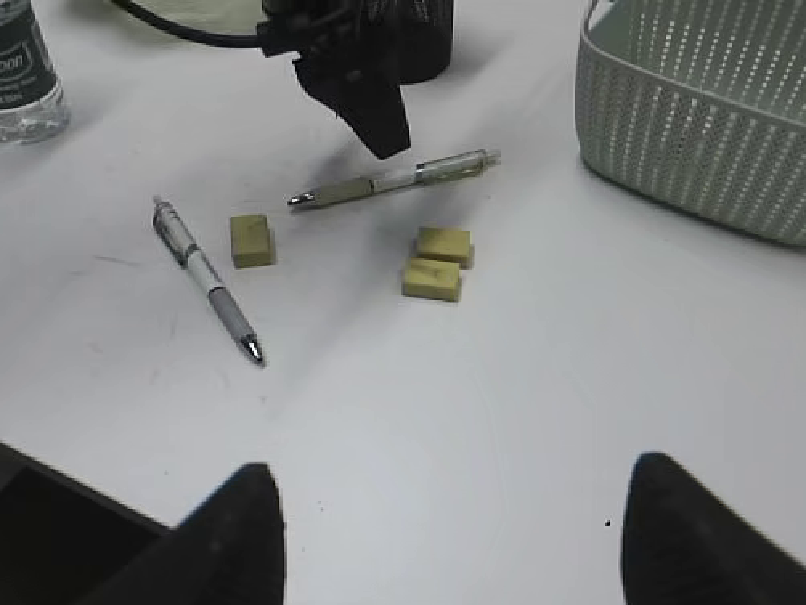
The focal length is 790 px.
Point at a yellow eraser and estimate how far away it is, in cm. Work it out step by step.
Position in the image: (427, 280)
Edges: (403, 275), (459, 282)
Apparent span = sqrt((459 - 403)^2 + (282 - 275)^2) = 56 px
True span ≈ 3.2 cm
Distance = focal length * true span / apparent span = 790 * 3.2 / 56 = 45.1 cm
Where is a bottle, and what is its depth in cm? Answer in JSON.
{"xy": [0, 64], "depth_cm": 46.9}
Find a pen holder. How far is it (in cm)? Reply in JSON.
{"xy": [427, 31], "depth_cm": 55.6}
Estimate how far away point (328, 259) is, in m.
0.462
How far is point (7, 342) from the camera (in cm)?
41.2
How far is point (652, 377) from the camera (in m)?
0.420
